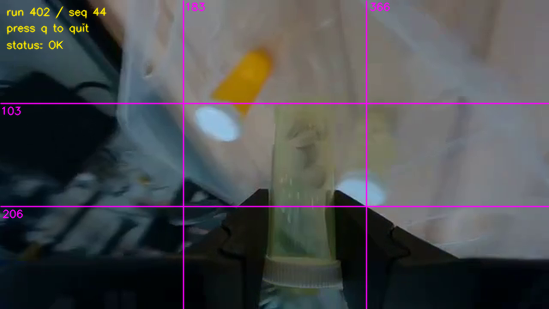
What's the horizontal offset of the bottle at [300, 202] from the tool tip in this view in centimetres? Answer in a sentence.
Relative to the jaws, the side-to-side position of the bottle at [300, 202] is 0.2cm to the left.
